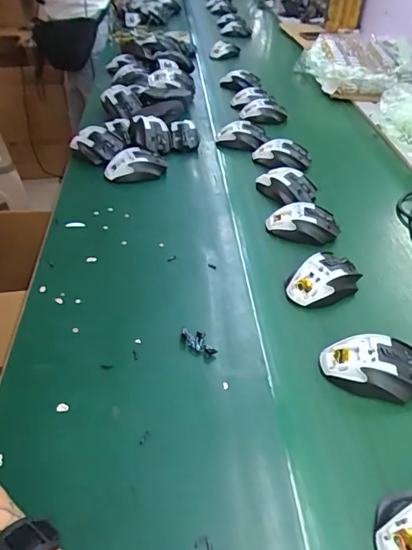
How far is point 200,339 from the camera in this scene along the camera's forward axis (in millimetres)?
524

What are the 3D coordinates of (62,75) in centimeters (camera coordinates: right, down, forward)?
(-57.3, -79.5, 172.1)

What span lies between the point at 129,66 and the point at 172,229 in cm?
70.3

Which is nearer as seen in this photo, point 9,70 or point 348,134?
point 348,134

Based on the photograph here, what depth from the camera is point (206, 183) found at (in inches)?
31.85

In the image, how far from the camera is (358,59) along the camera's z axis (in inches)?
46.97

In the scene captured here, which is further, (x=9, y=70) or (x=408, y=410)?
(x=9, y=70)

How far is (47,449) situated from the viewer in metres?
0.42

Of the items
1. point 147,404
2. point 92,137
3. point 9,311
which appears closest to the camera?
point 147,404

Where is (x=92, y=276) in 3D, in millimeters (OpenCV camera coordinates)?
(-161, 1, 612)

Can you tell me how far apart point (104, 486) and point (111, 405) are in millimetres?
83

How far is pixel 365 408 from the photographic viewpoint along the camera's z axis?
1.597 ft

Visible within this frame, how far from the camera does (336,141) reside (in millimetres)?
1301

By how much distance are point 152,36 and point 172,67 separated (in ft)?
1.10

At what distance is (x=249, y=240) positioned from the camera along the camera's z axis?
2.302ft

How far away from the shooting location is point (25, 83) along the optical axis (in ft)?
6.38

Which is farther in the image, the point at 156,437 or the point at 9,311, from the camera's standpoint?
the point at 9,311

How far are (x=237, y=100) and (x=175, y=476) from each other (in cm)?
94.7

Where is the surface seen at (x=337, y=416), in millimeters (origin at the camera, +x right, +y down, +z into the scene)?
(147, 158, 483)

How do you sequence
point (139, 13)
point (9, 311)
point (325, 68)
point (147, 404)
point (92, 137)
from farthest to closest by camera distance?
point (139, 13) → point (325, 68) → point (9, 311) → point (92, 137) → point (147, 404)

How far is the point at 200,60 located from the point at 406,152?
778 mm

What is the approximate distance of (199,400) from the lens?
1.540ft

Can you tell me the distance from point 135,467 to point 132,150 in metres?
0.58
